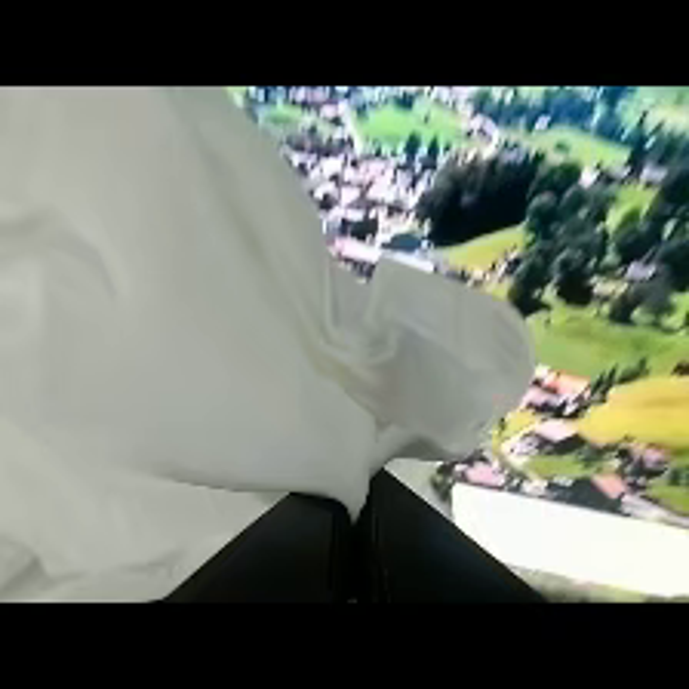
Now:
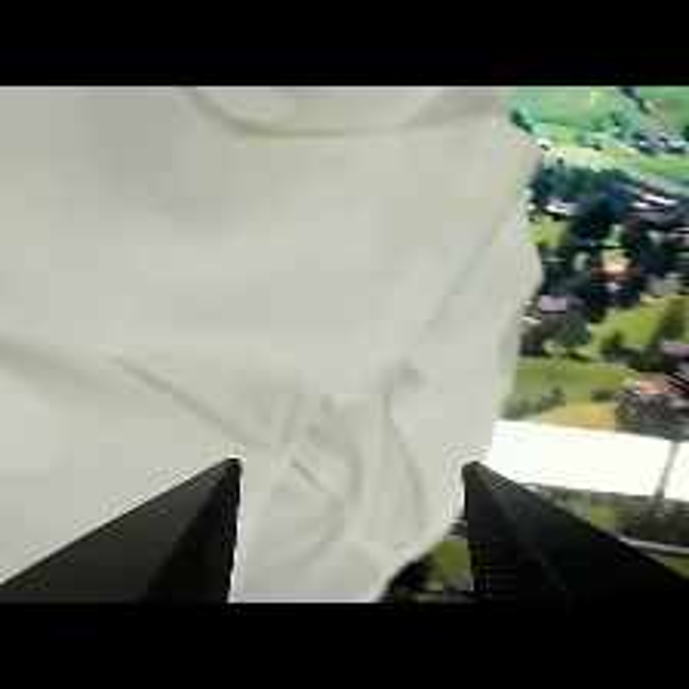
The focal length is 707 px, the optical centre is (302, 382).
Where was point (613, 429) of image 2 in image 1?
out of view
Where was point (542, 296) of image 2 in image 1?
[631, 263]
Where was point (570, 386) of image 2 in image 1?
[655, 357]
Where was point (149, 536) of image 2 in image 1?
on the gripper
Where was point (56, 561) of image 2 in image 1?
on the gripper
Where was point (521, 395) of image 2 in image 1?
[607, 363]
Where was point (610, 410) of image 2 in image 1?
out of view
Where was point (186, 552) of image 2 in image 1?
on the gripper
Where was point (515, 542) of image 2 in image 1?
on the gripper
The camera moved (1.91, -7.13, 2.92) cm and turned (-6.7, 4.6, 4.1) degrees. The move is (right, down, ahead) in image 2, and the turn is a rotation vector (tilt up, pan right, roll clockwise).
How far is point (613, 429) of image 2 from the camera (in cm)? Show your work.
In image 1: out of view, so can't triangulate
Depth by eye ~ 36.0 cm
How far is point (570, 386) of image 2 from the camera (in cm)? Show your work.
In image 1: (655, 357)
Lens distortion: small
Corrected for the turn = (655, 357) rotated by (6.7, -4.6, -4.1) degrees = (585, 253)
Disparity in y = 253 - 386 = -133 px
Pixels from centre = 253 - 382 = -129 px
Depth = (focal length * move down - pixels from centre * move ahead) / disparity = (707 * (-7.13) - (-129) * 2.92) / (-133) = (-5040.91 - (-376.68)) / (-133) = -4664.23 / (-133) = 35.1 cm
